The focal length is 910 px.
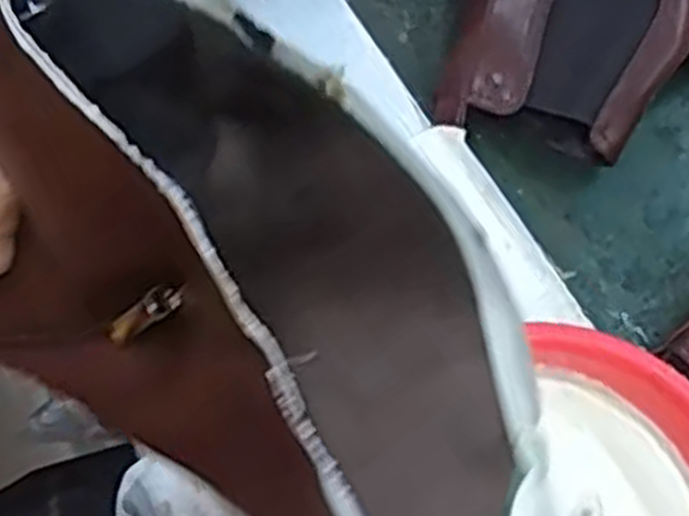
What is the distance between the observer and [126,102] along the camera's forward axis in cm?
29.7

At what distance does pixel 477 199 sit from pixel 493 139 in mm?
71

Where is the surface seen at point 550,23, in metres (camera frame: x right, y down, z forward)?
(0.126, -0.144, 0.555)

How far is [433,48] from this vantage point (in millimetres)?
599

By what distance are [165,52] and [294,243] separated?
0.072 metres

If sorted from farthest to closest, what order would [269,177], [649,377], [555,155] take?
1. [555,155]
2. [649,377]
3. [269,177]

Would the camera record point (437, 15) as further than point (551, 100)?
Yes

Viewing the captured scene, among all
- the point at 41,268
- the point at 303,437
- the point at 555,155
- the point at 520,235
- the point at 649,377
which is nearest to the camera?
the point at 303,437

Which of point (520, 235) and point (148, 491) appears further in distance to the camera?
point (520, 235)

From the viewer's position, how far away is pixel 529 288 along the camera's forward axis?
503 mm

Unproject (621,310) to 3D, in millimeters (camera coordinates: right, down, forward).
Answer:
(164, 31, 544)

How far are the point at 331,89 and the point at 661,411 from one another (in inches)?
9.90

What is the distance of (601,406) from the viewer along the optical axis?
453 mm

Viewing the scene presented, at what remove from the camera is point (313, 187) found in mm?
272

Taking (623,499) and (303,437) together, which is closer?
(303,437)

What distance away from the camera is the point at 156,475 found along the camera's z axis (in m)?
0.464

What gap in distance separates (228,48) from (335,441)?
130mm

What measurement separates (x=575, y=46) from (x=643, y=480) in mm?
259

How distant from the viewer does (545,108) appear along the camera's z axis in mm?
553

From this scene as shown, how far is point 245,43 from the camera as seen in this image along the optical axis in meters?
0.268

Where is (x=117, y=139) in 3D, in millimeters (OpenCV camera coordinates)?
(-57, -29, 226)

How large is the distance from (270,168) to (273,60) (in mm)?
32

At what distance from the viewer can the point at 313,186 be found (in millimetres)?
272
